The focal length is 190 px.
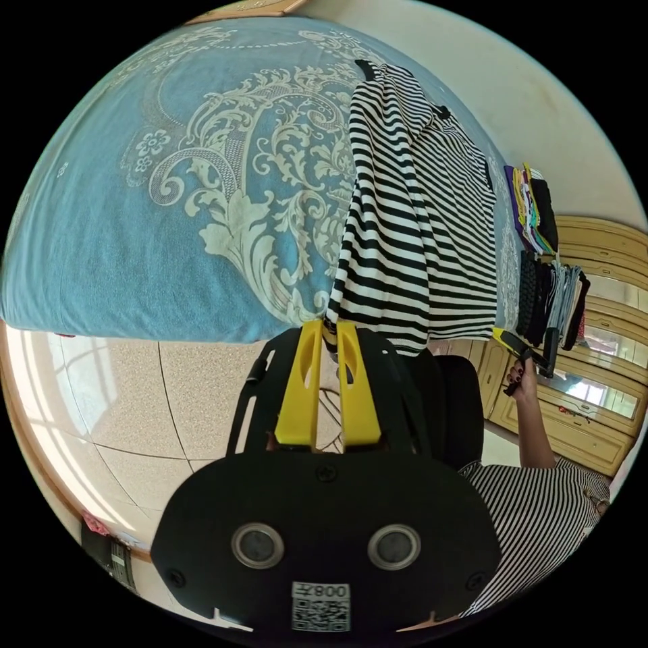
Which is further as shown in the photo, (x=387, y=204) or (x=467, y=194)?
(x=467, y=194)

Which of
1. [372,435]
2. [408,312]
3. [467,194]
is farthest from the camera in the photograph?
[467,194]

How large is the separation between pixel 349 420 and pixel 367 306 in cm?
12.6

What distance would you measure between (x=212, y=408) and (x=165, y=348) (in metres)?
0.268

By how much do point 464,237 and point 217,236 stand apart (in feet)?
1.144

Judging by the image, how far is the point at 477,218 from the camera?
0.269m

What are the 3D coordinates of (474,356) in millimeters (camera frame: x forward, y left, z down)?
(1293, -1234, 229)

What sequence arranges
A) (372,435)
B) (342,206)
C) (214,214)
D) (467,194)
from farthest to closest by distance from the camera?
(467,194)
(342,206)
(214,214)
(372,435)

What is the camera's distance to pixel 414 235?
18.1 cm

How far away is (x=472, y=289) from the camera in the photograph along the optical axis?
266 mm

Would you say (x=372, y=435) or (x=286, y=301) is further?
(x=286, y=301)

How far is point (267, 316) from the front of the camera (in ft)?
0.477

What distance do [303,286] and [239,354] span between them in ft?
1.719

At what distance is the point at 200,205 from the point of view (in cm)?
10.5

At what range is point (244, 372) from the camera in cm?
60.6

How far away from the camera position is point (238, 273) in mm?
128

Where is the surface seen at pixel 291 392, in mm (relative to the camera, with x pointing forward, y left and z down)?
(77, 15, 27)

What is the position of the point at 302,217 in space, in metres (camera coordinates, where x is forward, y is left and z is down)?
(0.140, 0.021, -0.092)

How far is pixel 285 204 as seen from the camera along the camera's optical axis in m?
0.133

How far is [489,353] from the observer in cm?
116.3

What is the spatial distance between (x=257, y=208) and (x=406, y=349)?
0.217 meters

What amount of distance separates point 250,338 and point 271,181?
0.136 meters
